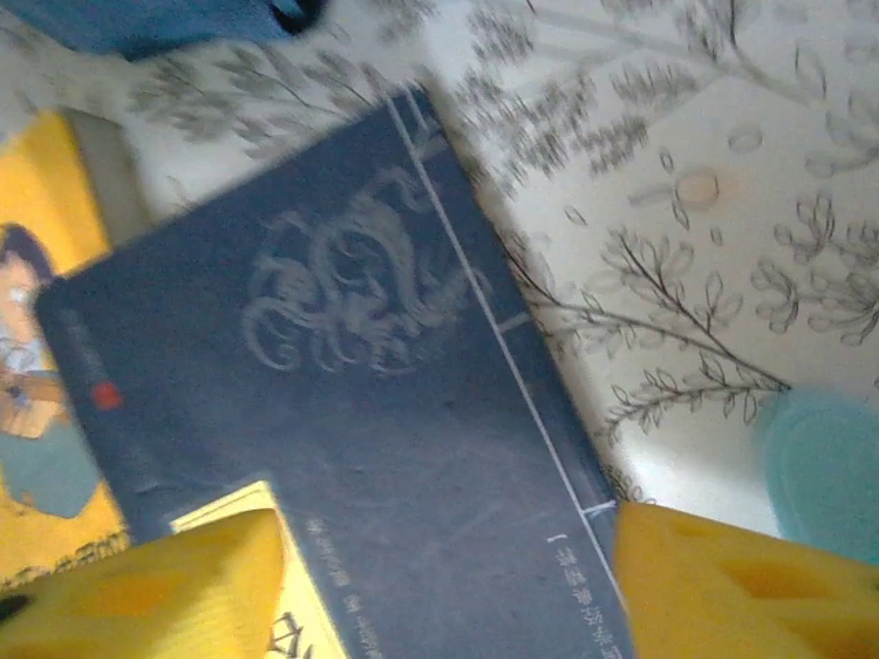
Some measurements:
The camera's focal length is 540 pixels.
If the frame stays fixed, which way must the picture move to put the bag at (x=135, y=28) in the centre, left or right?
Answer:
Right
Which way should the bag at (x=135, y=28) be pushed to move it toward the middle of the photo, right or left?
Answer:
Right
